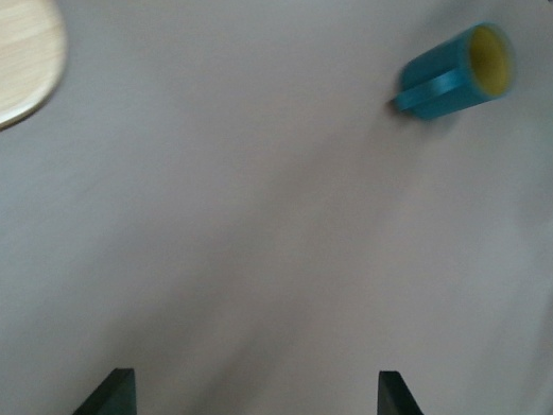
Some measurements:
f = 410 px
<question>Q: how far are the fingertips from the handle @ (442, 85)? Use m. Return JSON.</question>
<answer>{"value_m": 0.382}</answer>
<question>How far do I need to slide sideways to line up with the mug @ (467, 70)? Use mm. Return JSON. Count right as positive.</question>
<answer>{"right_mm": 195}</answer>
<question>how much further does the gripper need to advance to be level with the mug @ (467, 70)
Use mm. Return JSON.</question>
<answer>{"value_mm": 266}</answer>
